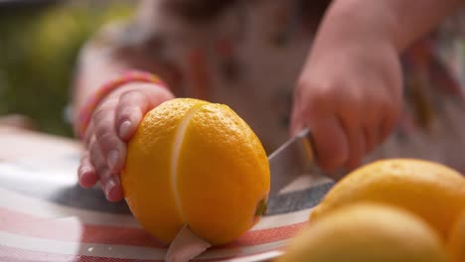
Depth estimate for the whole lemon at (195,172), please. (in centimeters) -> Roughly 39.1 cm
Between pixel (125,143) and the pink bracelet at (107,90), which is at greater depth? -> The pink bracelet at (107,90)
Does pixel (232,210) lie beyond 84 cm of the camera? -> No
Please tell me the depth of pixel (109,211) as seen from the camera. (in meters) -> Roughly 0.476 m
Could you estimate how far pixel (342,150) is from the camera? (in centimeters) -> Roughly 51.3 cm
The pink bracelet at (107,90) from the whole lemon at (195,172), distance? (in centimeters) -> Roughly 15.9 cm
